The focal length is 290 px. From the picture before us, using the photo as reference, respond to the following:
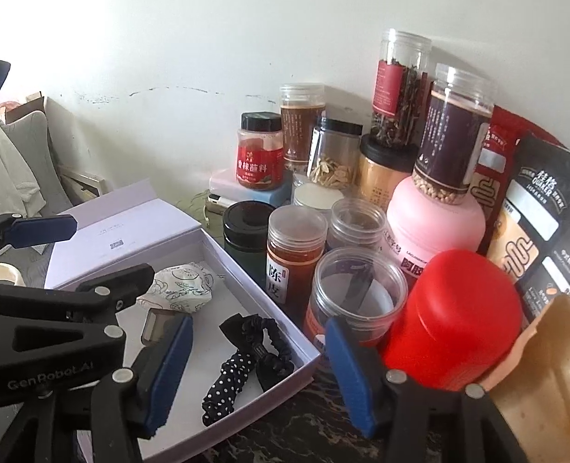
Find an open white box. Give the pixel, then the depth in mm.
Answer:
(283, 317), 265 mm

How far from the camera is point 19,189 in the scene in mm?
583

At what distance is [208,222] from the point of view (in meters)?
0.460

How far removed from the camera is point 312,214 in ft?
0.970

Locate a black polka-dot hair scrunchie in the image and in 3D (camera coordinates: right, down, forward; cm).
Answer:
(255,356), at (-2.8, 12.3, 26.0)

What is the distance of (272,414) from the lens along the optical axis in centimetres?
23.6

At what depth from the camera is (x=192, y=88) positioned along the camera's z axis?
1.480 feet

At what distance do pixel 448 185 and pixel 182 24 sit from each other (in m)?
0.486

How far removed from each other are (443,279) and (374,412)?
0.500 ft

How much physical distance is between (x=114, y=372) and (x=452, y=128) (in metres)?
0.264

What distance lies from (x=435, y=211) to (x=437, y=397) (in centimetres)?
19.9

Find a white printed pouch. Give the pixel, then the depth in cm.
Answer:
[182, 287], 26.9 cm

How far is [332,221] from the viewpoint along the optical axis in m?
0.286

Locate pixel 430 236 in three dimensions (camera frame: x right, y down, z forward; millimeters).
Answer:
(132, 3, 233)

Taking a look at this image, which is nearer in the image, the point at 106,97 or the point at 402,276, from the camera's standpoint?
the point at 402,276

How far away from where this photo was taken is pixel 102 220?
0.448 meters

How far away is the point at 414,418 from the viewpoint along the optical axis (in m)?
0.058

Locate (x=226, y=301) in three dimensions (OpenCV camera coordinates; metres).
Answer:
(-0.071, 0.086, 0.336)

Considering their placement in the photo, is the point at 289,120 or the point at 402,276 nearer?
the point at 402,276

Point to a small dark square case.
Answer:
[158, 324]

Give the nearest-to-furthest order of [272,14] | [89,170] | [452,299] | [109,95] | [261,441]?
[452,299] < [261,441] < [272,14] < [109,95] < [89,170]
